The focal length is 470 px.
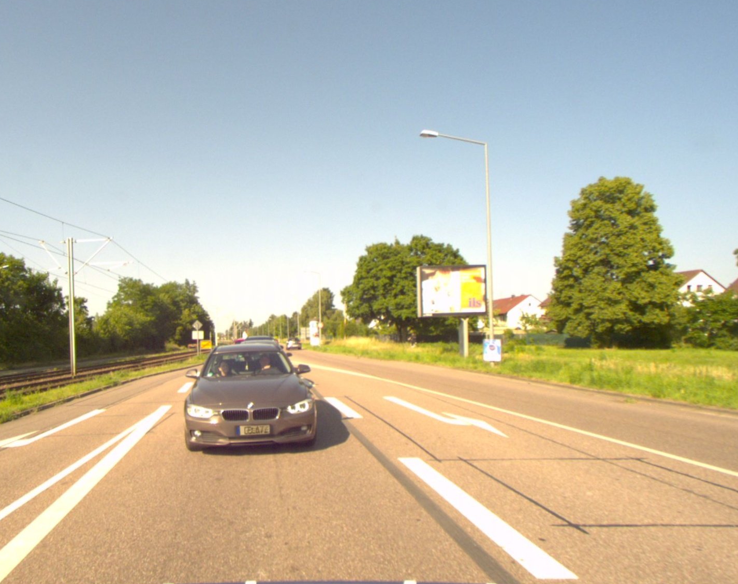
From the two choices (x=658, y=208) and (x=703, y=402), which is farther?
(x=658, y=208)

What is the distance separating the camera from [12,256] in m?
32.3

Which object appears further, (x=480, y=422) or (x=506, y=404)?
(x=506, y=404)

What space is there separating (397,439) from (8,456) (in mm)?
6189

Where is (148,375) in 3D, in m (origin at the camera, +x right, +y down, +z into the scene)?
(-10.13, 3.79, 19.75)

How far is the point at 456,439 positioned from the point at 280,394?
315 cm

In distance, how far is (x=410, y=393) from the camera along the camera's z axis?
1398 centimetres

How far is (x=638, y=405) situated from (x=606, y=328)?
35.1 meters

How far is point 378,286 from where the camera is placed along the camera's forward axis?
211 ft

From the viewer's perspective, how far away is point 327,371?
2218 cm

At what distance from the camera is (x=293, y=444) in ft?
18.9

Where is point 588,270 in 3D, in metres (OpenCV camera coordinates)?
(18.21, -1.49, 47.96)

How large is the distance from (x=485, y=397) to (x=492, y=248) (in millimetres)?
9618

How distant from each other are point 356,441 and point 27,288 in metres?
39.2

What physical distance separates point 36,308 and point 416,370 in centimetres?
3308

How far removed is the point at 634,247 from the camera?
148 feet

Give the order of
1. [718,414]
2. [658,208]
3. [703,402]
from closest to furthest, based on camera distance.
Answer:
[718,414], [703,402], [658,208]

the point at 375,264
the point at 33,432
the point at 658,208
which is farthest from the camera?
the point at 375,264

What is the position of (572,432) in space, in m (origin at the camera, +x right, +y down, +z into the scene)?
(3.25, 2.41, 8.78)

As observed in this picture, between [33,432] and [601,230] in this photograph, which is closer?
[33,432]

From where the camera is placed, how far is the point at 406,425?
8865 millimetres

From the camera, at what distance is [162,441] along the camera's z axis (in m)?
7.04

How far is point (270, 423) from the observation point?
573 cm
